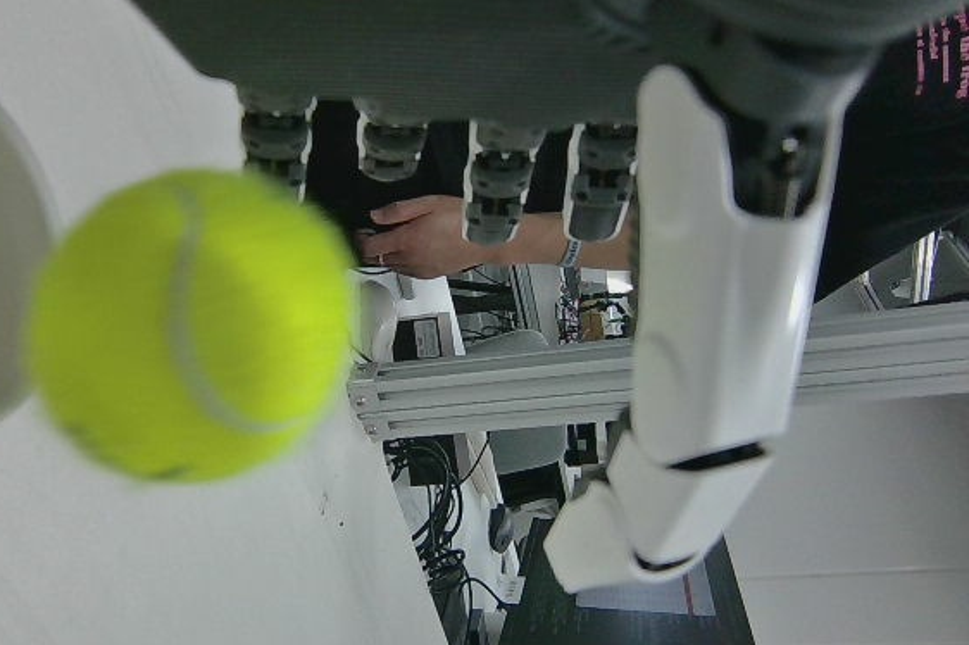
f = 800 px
Operator: What's the minimum gripper opening that fits around the ball? Tell me briefly.
Robot: My estimate is 49 mm.
